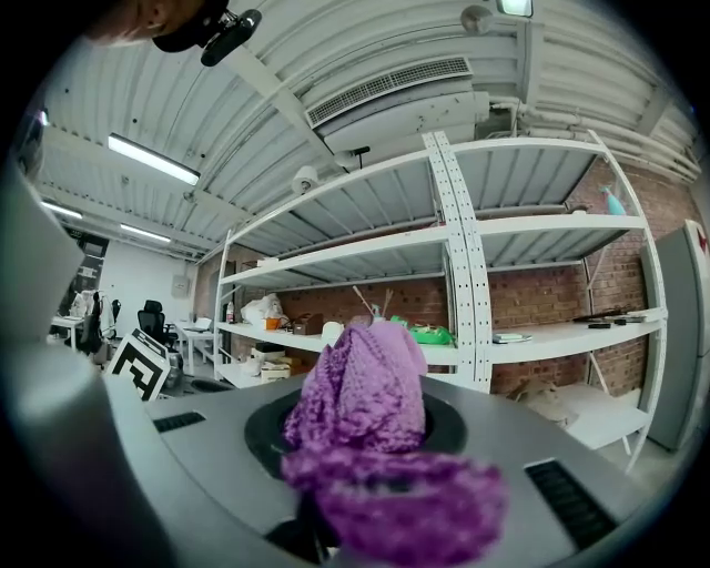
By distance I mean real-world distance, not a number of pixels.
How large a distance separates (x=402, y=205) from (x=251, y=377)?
5.758 feet

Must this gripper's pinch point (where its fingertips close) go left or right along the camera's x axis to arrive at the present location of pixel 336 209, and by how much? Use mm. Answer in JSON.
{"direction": "left", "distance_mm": 149}

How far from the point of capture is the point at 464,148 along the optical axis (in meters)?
0.55

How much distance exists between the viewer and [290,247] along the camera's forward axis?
1745 millimetres

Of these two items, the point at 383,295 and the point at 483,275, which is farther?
the point at 383,295

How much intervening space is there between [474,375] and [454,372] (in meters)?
0.62

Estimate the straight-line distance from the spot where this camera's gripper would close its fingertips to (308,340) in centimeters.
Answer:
68.9

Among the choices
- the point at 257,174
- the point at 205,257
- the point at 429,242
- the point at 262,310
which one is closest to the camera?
the point at 429,242

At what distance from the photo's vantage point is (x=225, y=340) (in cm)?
185.3

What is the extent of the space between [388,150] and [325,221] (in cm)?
88.9

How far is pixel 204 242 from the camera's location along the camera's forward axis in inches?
129.83

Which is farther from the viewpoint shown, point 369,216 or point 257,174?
point 257,174

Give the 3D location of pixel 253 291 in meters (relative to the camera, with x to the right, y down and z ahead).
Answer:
(-1.513, 0.077, 2.169)

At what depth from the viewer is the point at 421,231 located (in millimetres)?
578

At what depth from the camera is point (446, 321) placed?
106.3 centimetres

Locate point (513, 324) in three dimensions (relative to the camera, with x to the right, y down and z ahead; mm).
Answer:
(1018, 256, 861)

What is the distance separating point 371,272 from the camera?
3.857 feet

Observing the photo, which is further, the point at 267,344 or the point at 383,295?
the point at 267,344

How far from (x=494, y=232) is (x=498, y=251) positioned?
32.9 centimetres

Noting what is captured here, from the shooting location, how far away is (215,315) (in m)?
1.32

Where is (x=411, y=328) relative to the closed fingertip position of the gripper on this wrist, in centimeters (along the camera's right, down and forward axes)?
(20.9, 11.5, 51.9)

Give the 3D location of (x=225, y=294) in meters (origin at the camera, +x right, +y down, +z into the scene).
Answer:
(-1.371, 0.090, 1.456)

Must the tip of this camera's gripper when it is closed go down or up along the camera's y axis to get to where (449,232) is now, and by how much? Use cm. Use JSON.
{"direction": "up", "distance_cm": 24.1}

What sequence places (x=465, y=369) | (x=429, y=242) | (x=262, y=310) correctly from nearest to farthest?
(x=465, y=369), (x=429, y=242), (x=262, y=310)

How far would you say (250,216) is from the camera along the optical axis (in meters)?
2.57

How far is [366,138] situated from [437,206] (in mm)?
845

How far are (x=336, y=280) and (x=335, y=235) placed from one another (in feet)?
1.44
